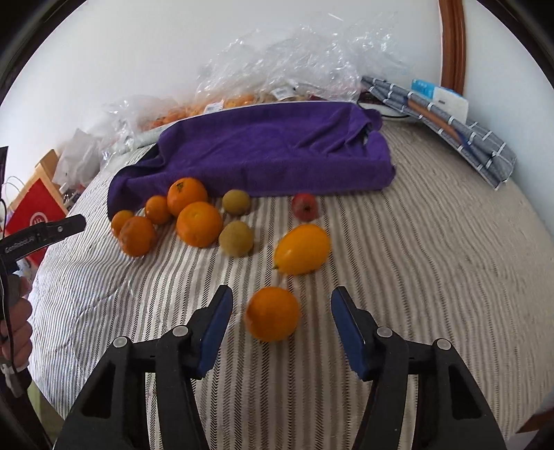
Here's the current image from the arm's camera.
Checking: how far is the purple towel from my camera right now? Tell me briefly.

26.3 cm, roughly.

Measure the width of the smooth yellow-orange fruit at (272, 316) from the image. Tell me briefly.

3.0 cm, roughly.

Which is further into the scene, the red fruit at (304, 204) or the smooth yellow-orange fruit at (272, 316)? Tell me briefly.

The red fruit sits farther back.

